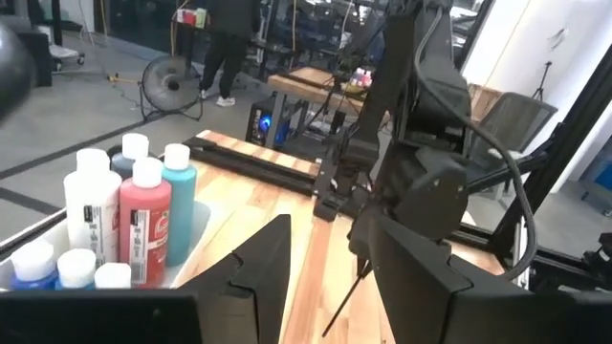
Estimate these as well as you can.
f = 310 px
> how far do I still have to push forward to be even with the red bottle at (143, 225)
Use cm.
18.8 centimetres forward.
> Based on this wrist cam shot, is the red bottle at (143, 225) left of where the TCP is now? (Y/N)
Y
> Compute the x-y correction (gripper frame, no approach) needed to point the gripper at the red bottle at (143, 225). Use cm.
18.2 centimetres left and 10.4 centimetres down.
